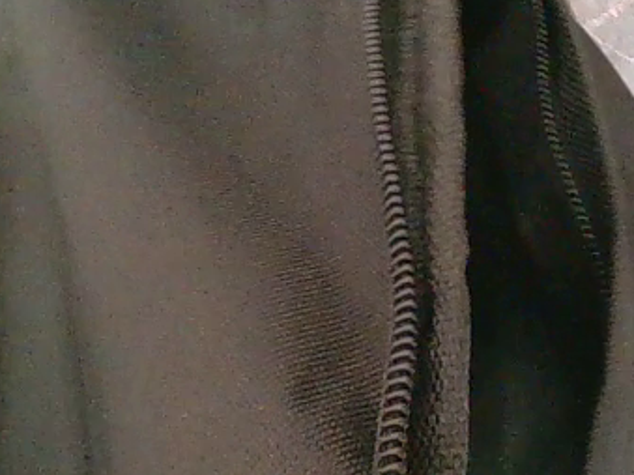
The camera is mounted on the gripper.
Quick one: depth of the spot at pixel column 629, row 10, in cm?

22.4 centimeters

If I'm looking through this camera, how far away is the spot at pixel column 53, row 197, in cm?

22.2 centimeters

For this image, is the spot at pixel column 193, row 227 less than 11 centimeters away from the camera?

no

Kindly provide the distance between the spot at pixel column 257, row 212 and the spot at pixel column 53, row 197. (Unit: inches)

2.7 inches

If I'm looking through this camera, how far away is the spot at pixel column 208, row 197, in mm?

197 millimeters

